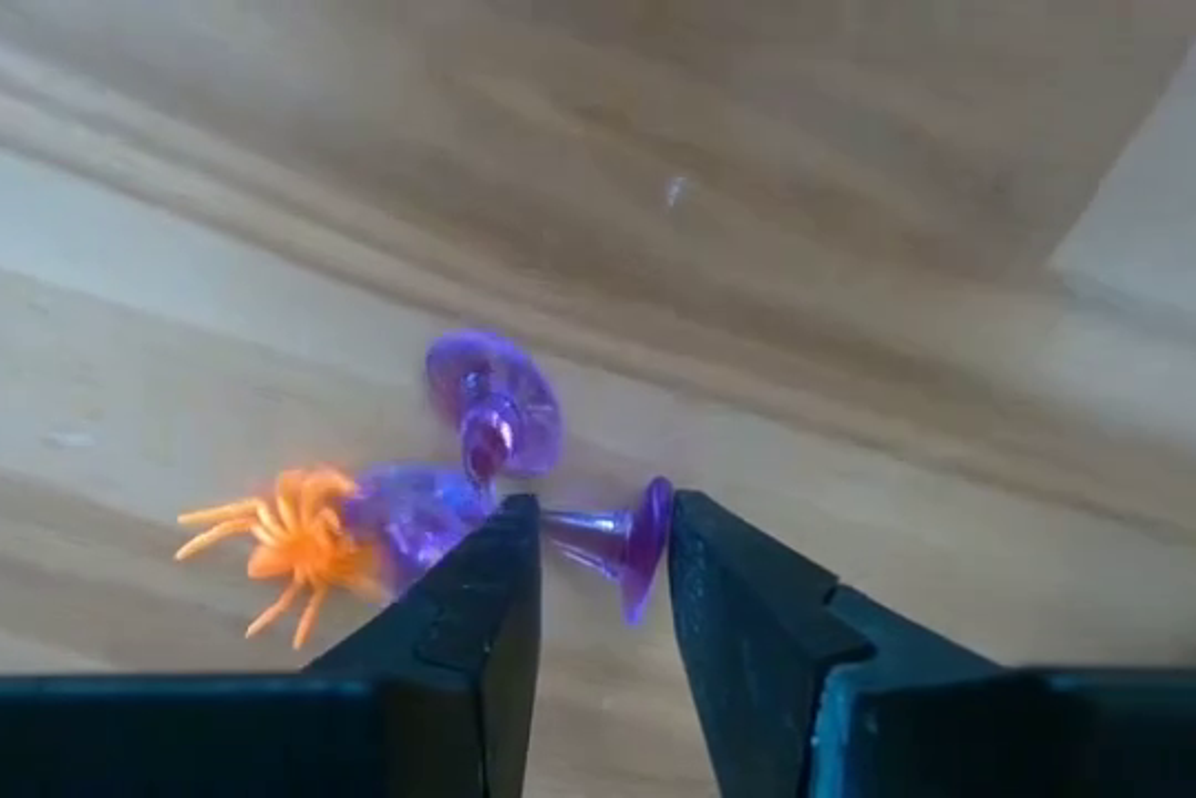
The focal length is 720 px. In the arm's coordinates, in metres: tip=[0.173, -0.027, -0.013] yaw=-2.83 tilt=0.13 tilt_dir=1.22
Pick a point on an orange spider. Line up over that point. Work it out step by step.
Orange spider: pixel (295, 544)
Going straight down, the gripper lands at: (615, 517)
Gap right in the image: about -0.048 m
Gap up in the image: about -0.003 m
Image right, in the arm's axes = (cos(yaw), sin(yaw)) = (cos(-2.83), sin(-2.83)) = (-0.952, -0.307)
Image up, in the arm's axes = (-sin(yaw), cos(yaw)) = (0.307, -0.952)
Move = gap right * image right + gap up * image up = -0.048 * (-0.952, -0.307) + (-0.003) * (0.307, -0.952) = (0.045, 0.018) m
New position = tip + move = (0.173, -0.027) + (0.045, 0.018) = (0.218, -0.009) m
Distance to move = sqrt(0.045^2 + 0.018^2) = 0.048 m
Lined up before the move (within 0.02 m)? 0.048 >= 0.02, so no
